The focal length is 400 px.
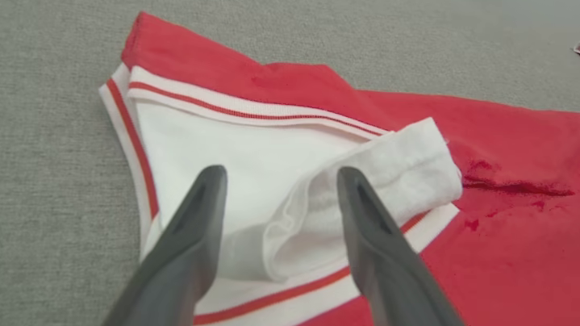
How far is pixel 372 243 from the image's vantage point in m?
0.082

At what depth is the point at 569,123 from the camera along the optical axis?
28.3 cm

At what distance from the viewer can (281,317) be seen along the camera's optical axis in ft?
0.508

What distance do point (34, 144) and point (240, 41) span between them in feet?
0.432

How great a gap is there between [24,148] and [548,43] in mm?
509

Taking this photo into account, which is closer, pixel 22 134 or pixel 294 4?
pixel 22 134

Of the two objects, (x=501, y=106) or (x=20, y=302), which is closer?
(x=20, y=302)

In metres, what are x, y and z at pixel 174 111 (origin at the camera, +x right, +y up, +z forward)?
(-0.051, 0.023, 0.174)

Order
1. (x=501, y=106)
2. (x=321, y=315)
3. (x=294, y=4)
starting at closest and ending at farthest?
(x=321, y=315) < (x=501, y=106) < (x=294, y=4)

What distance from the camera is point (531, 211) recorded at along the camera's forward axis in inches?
8.86

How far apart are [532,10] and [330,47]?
32.15 inches

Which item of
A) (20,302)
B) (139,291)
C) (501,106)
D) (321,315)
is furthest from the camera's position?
(501,106)

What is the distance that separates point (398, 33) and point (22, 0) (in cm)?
26.2

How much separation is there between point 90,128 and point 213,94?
0.186 ft

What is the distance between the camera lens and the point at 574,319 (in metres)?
0.203

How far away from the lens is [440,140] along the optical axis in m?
0.165

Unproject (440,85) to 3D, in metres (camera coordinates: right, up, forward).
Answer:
(0.112, 0.058, 0.289)

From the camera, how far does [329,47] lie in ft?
0.897

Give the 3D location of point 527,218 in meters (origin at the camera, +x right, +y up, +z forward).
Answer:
(0.136, -0.032, 0.221)

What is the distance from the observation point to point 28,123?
16.9 cm

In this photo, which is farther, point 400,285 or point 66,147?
point 66,147

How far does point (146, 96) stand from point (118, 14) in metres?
0.092

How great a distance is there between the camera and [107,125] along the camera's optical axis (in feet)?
0.594
